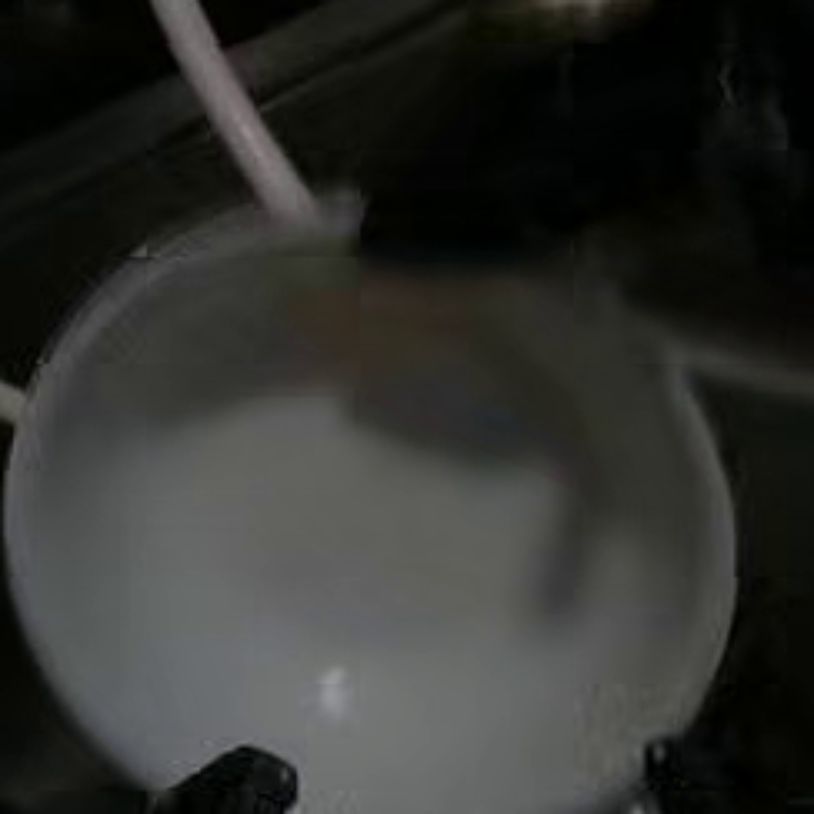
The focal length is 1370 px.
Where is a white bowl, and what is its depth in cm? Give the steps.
Location: (348, 522)
Opposite edges: (9, 481), (722, 640)
Span in the image = sqrt((722 - 9)^2 + (640 - 481)^2) = 731 px
Real span: about 13.8 cm
Distance = focal length * real span / span in the image = 1370 * 13.8 / 731 = 25.9 cm
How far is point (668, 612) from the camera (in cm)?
26.4
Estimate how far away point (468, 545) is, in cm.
28.2
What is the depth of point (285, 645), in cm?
28.0
